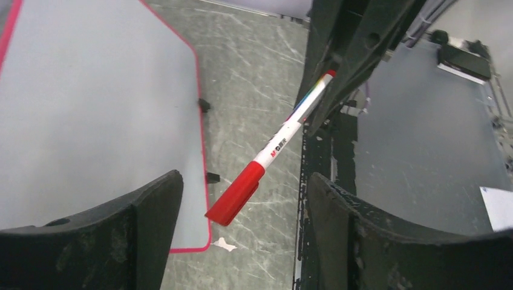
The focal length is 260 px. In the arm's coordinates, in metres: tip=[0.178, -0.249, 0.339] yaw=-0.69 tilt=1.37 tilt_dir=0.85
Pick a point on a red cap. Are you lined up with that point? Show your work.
Red cap: at (239, 196)
Spot straight below the gripper: (245, 177)
Error right in the picture ~ -0.003 m
Error up in the picture ~ -0.013 m
Picture right, in the arm's axes = (cos(yaw), sin(yaw)) = (cos(-0.69), sin(-0.69)) = (0.771, -0.637)
Picture up, in the arm's axes = (-sin(yaw), cos(yaw)) = (0.637, 0.771)
Move = error right * picture right + error up * picture up = -0.003 * (0.771, -0.637) + (-0.013) * (0.637, 0.771) = (-0.011, -0.008) m
Target = tip + move = (0.178, -0.249) + (-0.011, -0.008) = (0.167, -0.257) m
Length of the move = sqrt((-0.011)**2 + (-0.008)**2) = 0.014 m
Lined up (within 0.02 m)? 0.014 < 0.02, so yes
